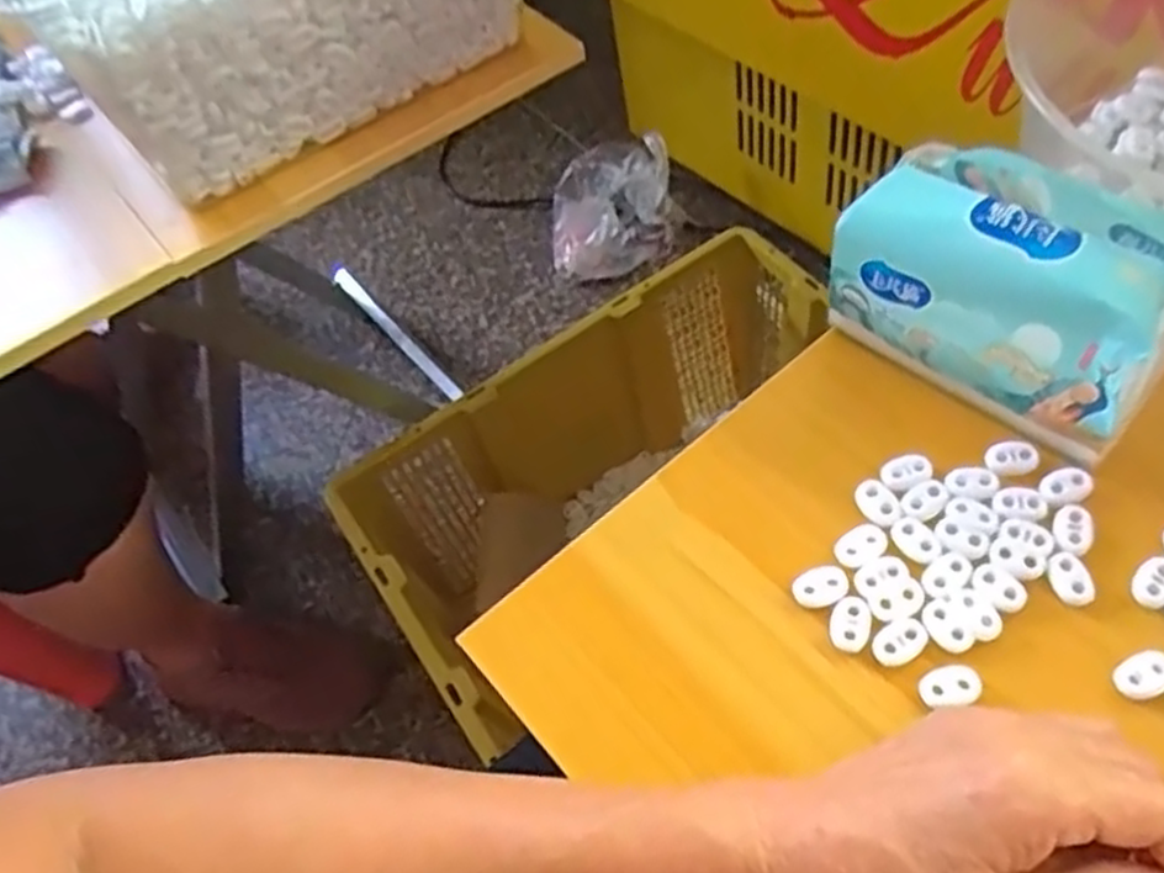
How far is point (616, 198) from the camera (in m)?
1.161
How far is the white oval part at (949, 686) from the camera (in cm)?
34.5
